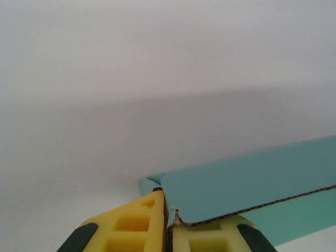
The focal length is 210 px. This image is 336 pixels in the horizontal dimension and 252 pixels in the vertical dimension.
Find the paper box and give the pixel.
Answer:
(252, 181)

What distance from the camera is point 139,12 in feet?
0.77

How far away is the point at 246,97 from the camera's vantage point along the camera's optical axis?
0.23 meters

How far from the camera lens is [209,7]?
0.26 m

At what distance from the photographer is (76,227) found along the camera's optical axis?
0.558 feet

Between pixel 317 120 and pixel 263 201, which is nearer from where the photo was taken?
pixel 263 201

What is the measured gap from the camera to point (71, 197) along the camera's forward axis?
0.575 feet

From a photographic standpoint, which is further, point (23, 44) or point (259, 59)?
point (259, 59)

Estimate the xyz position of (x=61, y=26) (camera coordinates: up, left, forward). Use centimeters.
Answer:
(10.4, 10.9, 21.3)

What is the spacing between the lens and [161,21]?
0.776 feet

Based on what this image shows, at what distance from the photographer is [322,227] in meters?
0.20

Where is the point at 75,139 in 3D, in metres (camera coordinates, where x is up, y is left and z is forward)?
(-0.012, 0.083, 0.187)

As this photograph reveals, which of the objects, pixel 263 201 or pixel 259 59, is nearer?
pixel 263 201

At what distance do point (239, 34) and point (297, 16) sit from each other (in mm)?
102

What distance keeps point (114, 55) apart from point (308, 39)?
25.4 centimetres

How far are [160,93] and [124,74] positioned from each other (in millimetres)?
41

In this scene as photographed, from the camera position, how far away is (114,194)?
182 mm

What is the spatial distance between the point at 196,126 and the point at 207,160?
0.04 m
